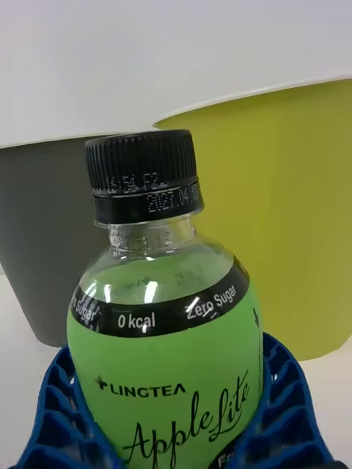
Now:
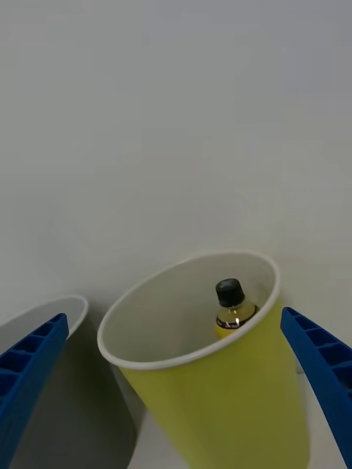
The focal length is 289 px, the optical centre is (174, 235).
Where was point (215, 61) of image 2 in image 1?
out of view
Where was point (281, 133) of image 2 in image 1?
out of view
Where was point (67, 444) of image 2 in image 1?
[82, 251]
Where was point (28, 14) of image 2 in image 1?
out of view
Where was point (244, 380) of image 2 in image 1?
[335, 155]
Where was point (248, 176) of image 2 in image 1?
out of view
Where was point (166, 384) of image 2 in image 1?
[242, 132]
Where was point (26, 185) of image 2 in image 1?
out of view
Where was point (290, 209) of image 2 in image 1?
out of view
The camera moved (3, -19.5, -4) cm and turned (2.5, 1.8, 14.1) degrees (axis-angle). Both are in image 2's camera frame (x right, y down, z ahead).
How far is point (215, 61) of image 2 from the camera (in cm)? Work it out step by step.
In image 1: out of view, so can't triangulate
Estimated depth ≈ 30.8 cm
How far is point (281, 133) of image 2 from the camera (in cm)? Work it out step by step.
In image 1: out of view, so can't triangulate
Estimated depth ≈ 31.9 cm
